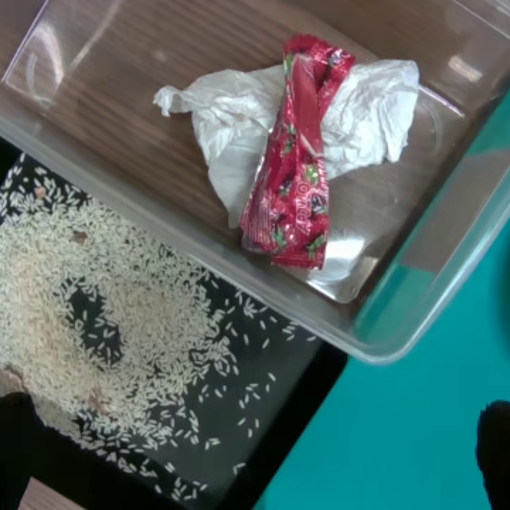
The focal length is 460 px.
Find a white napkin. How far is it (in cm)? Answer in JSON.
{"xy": [233, 99], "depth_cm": 26.0}
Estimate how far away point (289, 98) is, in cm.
25.4
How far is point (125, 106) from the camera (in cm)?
31.5
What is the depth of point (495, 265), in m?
0.320
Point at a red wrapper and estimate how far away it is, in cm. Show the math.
Pixel: (285, 213)
Endpoints: (278, 263), (312, 38)
Size in pixels = sqrt((312 - 278)^2 + (263 - 38)^2) = 228 px
Actual size ≈ 13.1 cm
Depth = focal length * actual size / size in pixels = 460 * 13.1 / 228 = 26.4 cm
